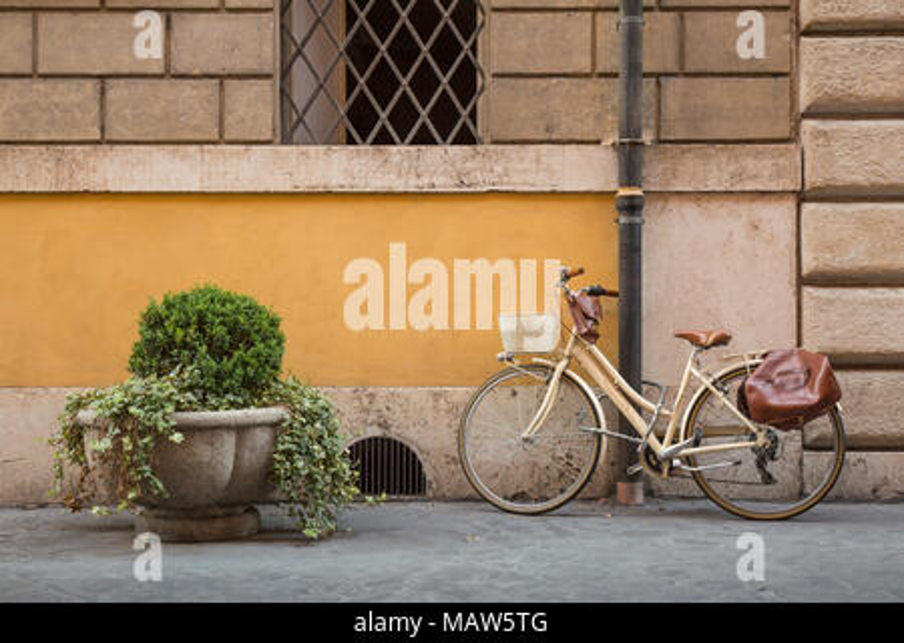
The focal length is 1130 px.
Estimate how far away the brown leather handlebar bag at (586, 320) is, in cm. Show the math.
Edge pixels: (579, 292), (595, 342)
Physical size ≈ 29.4 cm
Size in the image = sqrt((595 - 579)^2 + (342 - 292)^2) = 52 px
Distance from the camera = focal length * physical size / size in the image = 1130 * 29.4 / 52 = 638.9 cm
